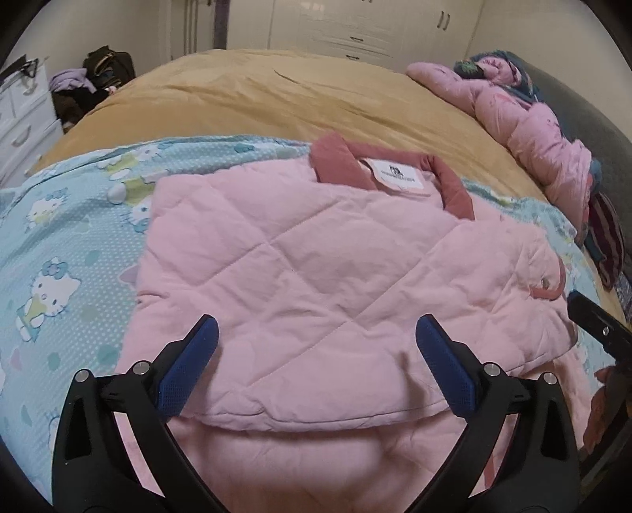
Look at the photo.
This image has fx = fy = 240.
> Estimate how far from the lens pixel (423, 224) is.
Around 7.0 in.
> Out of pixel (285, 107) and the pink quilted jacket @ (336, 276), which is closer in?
The pink quilted jacket @ (336, 276).
